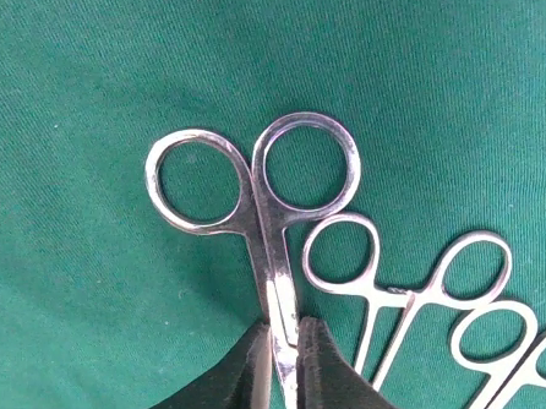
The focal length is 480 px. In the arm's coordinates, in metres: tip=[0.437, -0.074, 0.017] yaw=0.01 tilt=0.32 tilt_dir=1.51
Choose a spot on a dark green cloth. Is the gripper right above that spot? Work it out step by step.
Dark green cloth: at (518, 103)
Going straight down, the gripper lands at: (286, 329)
Offset right in the picture ≈ 0.056 m
Offset up in the picture ≈ 0.069 m
Picture right, in the arm's axes = (cos(yaw), sin(yaw)) = (cos(0.01), sin(0.01)) = (1.000, 0.010)
Picture up, in the arm's axes = (-sin(yaw), cos(yaw)) = (-0.010, 1.000)
Move = offset right · picture right + offset up · picture up = 0.056 · (1.000, 0.010) + 0.069 · (-0.010, 1.000) = (0.055, 0.070) m
New position = tip + move = (0.437, -0.074) + (0.055, 0.070) = (0.492, -0.004) m
Length of the move = √(0.055² + 0.070²) = 0.089 m
Lined up (within 0.02 m)? 0.089 ≥ 0.02, so no
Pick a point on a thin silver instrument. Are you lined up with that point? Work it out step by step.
Thin silver instrument: at (362, 287)
Going straight down, the gripper lands at: (286, 329)
Offset right in the picture ≈ 0.022 m
Offset up in the picture ≈ 0.019 m
Picture right, in the arm's axes = (cos(yaw), sin(yaw)) = (cos(0.01), sin(0.01)) = (1.000, 0.010)
Picture up, in the arm's axes = (-sin(yaw), cos(yaw)) = (-0.010, 1.000)
Move = offset right · picture right + offset up · picture up = 0.022 · (1.000, 0.010) + 0.019 · (-0.010, 1.000) = (0.022, 0.019) m
New position = tip + move = (0.437, -0.074) + (0.022, 0.019) = (0.459, -0.055) m
Length of the move = √(0.022² + 0.019²) = 0.029 m
Lined up (within 0.02 m)? 0.029 ≥ 0.02, so no
